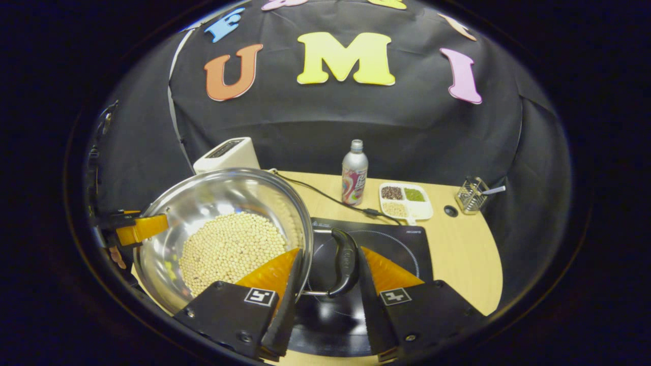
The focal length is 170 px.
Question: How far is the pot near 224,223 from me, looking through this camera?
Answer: 0.240 meters.

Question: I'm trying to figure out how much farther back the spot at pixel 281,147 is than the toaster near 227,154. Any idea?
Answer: 0.257 meters.

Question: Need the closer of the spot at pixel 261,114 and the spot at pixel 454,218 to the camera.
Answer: The spot at pixel 454,218.

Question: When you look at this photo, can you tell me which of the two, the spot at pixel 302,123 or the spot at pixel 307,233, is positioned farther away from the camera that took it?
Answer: The spot at pixel 302,123.

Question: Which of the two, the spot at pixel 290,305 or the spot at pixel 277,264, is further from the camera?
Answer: The spot at pixel 277,264.

